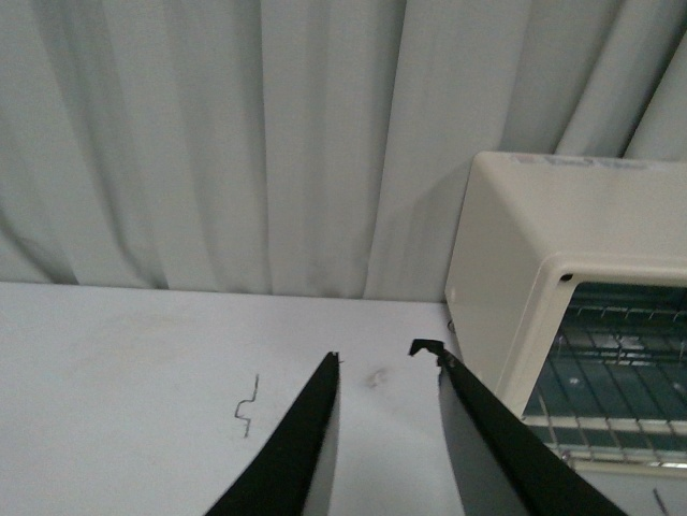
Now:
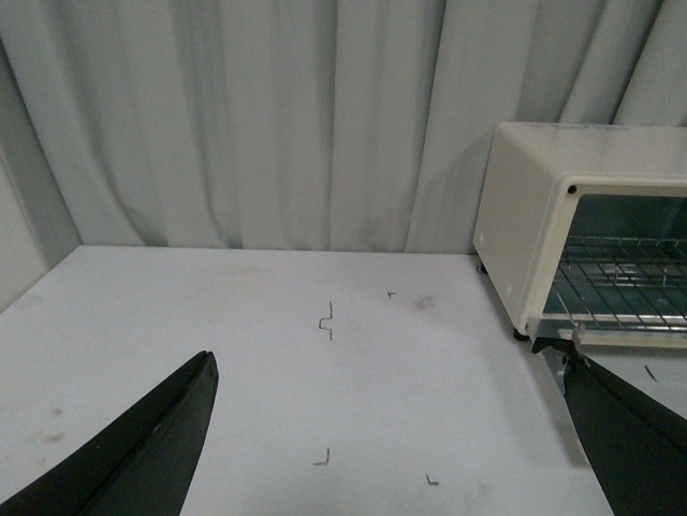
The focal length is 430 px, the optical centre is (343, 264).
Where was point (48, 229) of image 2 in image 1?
out of view
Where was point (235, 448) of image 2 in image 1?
out of view
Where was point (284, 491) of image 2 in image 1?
out of view
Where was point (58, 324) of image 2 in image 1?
out of view
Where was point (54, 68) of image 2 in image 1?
out of view
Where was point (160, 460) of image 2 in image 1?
on the gripper
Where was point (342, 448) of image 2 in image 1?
out of view
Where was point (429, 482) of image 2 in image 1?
out of view
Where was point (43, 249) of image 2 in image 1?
out of view
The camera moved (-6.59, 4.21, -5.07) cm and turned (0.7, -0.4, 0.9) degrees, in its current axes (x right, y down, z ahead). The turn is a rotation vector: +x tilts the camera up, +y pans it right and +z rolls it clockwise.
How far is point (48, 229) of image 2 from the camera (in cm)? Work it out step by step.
In image 1: out of view, so can't triangulate
Depth ≈ 58.7 cm
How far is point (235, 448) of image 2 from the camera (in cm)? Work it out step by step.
In image 1: out of view, so can't triangulate
Depth ≈ 36.8 cm
